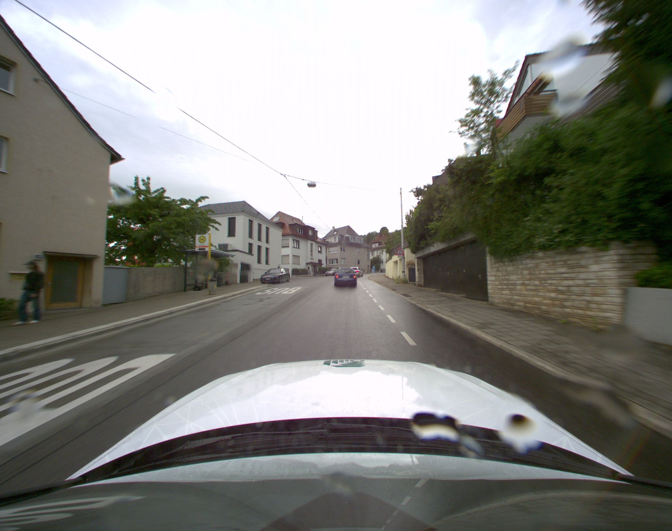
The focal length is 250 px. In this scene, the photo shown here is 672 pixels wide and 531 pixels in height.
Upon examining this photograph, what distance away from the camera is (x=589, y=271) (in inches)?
214

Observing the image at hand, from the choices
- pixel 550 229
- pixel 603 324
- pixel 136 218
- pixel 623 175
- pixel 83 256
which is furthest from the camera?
pixel 136 218

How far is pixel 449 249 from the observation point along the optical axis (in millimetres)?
13765

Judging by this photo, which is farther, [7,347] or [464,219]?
[464,219]

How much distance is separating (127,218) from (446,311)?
20.4 metres

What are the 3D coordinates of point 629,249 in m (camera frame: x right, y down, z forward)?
(5.72, -0.29, 4.98)

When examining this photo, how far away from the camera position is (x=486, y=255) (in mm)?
8800

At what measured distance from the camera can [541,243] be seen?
21.3 ft

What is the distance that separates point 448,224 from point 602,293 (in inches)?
271

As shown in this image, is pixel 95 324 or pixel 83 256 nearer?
pixel 95 324

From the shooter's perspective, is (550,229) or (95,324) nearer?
(550,229)

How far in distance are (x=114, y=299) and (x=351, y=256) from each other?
56568mm

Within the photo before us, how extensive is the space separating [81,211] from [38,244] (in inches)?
73.8

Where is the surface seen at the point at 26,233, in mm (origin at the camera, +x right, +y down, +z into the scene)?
(-11414, -1084, 9127)

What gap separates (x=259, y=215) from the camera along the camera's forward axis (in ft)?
116

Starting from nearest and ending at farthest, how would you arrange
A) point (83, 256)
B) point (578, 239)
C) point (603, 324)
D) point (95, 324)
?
1. point (603, 324)
2. point (578, 239)
3. point (95, 324)
4. point (83, 256)

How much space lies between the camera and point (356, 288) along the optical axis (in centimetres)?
1751

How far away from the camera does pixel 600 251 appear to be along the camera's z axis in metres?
5.18

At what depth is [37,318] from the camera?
7.61m

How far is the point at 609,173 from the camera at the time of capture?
14.7 feet

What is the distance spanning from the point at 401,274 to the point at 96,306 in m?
21.9

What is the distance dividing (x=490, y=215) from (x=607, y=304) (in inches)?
165

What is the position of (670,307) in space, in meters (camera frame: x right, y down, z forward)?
(5.46, 0.71, 4.16)
